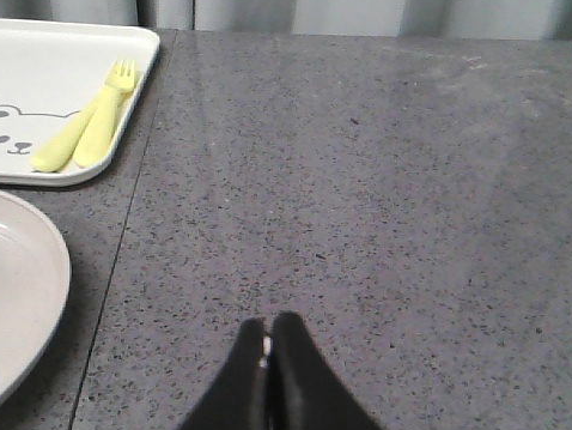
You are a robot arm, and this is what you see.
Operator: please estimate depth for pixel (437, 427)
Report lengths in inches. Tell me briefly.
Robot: In camera coordinates, pixel (437, 427) has a depth of 11.1 in.
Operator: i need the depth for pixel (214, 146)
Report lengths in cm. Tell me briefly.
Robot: In this image, the depth of pixel (214, 146) is roughly 46.1 cm.
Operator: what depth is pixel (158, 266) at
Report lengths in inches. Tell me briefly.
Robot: The camera sees pixel (158, 266) at a depth of 13.8 in.
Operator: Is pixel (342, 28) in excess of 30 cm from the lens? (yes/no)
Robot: yes
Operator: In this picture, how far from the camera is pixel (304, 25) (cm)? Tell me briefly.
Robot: Pixel (304, 25) appears at a camera distance of 67.7 cm.
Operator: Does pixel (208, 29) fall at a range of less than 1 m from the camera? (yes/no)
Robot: yes
